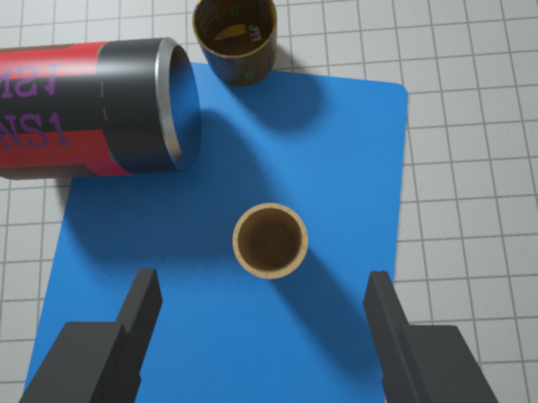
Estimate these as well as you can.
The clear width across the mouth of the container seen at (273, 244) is 3.1 cm.
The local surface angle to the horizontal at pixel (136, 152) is 59 deg.
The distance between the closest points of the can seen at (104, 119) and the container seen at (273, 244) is 4.7 cm.
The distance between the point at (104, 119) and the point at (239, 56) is 8.5 cm.
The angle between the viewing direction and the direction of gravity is 9 deg.
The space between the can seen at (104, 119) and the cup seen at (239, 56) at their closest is 1.0 cm.
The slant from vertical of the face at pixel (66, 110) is 67 deg.
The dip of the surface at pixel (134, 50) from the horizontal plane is 25 deg.
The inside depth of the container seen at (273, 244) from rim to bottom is 5.4 cm.
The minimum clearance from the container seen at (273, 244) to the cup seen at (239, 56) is 9.2 cm.
